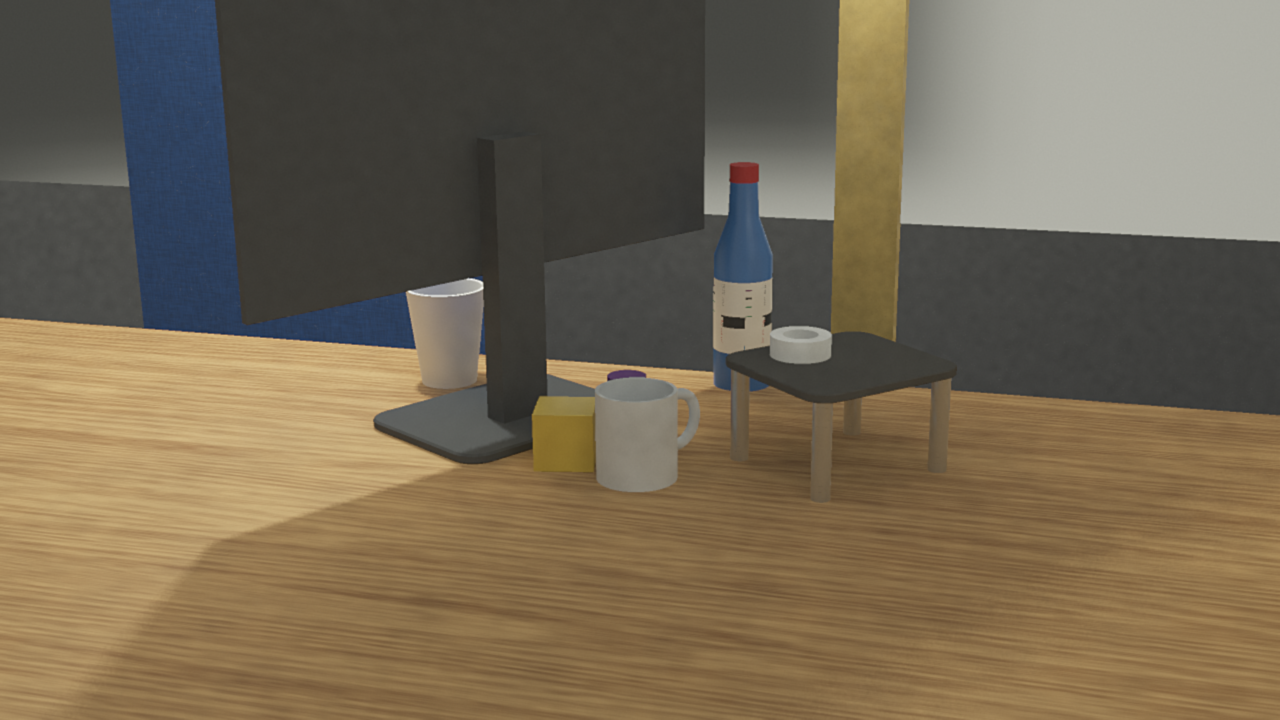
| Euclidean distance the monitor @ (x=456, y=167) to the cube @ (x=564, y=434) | 0.26 meters |
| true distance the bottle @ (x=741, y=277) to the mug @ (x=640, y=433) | 0.31 meters |
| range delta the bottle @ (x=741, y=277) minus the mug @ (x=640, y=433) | 0.25 meters |
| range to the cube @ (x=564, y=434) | 1.36 meters |
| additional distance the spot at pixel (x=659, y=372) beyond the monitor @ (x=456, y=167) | 0.26 meters |
